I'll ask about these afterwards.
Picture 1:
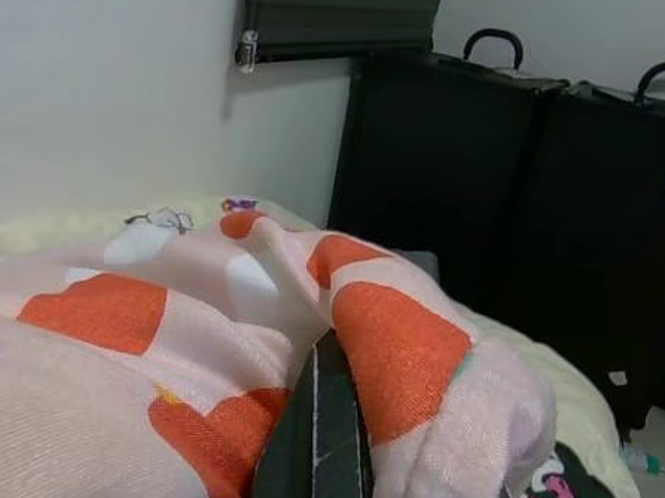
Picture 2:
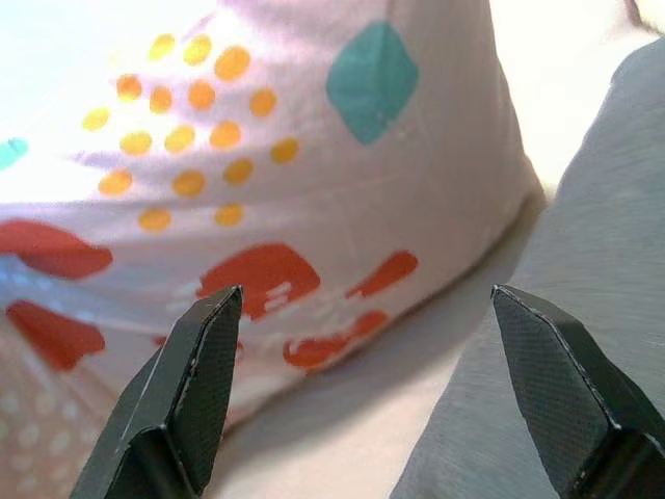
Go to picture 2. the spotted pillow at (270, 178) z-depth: 25.6 cm
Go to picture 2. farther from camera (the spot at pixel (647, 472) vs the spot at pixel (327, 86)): The spot at pixel (327, 86)
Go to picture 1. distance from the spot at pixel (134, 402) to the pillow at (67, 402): 0.9 cm
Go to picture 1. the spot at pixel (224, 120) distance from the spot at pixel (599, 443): 79.9 cm
